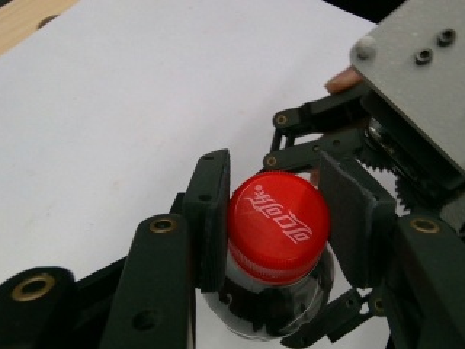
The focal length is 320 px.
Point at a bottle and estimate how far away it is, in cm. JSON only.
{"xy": [262, 311], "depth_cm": 12.1}
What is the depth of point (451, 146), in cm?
9.5
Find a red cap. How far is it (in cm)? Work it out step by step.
Position in the image: (279, 214)
Edge pixels: (279, 172), (279, 284)
Apparent span = 284 - 172 = 112 px
Real span ~ 3.5 cm
Depth = focal length * real span / apparent span = 320 * 3.5 / 112 = 10.0 cm
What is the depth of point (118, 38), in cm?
38.4
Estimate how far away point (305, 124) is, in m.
0.167
